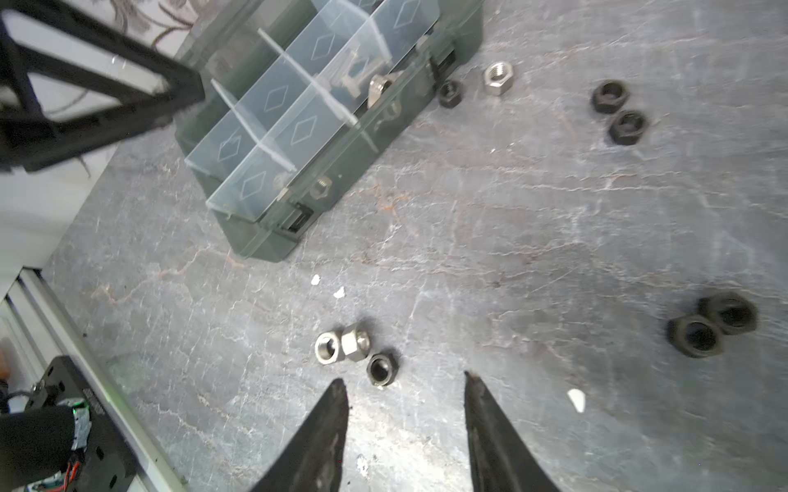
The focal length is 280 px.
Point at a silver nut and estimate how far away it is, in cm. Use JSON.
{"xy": [497, 77], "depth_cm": 25.7}
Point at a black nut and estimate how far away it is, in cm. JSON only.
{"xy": [381, 369], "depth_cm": 22.0}
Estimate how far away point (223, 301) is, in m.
0.29
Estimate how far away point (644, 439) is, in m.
0.16
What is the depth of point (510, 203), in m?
0.22
